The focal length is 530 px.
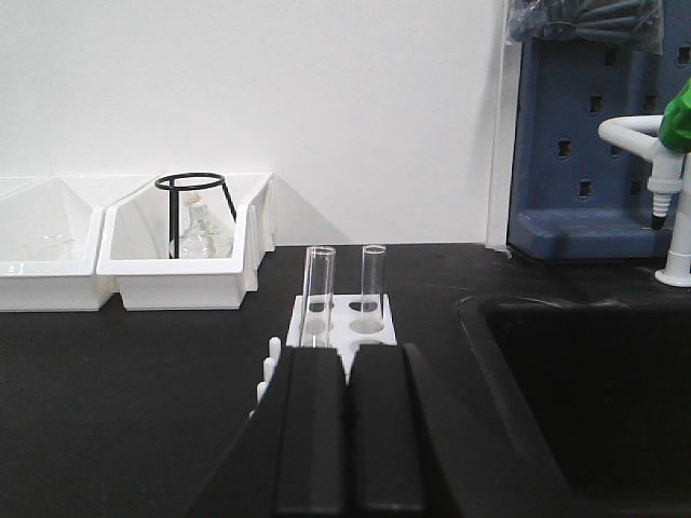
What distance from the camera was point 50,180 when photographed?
74.5cm

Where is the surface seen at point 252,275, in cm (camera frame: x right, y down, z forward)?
(-10.7, 3.8, 62.4)

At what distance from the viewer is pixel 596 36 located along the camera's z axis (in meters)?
0.619

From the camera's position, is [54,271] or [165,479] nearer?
[165,479]

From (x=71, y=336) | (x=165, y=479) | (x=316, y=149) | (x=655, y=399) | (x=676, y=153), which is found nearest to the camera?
(x=165, y=479)

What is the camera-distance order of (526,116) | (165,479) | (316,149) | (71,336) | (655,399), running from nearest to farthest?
(165,479) → (71,336) → (655,399) → (526,116) → (316,149)

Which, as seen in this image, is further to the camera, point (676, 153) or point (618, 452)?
point (618, 452)

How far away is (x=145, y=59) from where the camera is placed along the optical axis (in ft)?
2.362

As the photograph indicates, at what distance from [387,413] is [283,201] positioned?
702 mm

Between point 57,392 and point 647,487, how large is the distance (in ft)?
2.056

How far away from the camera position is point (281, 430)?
84 millimetres

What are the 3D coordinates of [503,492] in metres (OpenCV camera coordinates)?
(0.020, 0.032, 0.069)

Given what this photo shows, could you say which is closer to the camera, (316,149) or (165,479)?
(165,479)

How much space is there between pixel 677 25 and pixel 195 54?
610mm

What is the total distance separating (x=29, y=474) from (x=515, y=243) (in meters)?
0.603

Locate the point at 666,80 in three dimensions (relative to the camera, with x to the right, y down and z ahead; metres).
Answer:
(0.411, -0.208, 0.688)

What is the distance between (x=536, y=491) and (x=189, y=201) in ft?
2.011

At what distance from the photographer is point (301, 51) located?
0.714 meters

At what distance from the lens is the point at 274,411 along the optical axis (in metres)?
0.089

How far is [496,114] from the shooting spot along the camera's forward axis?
0.732m

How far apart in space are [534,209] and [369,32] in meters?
0.326

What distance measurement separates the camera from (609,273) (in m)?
0.663

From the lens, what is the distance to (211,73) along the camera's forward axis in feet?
2.377
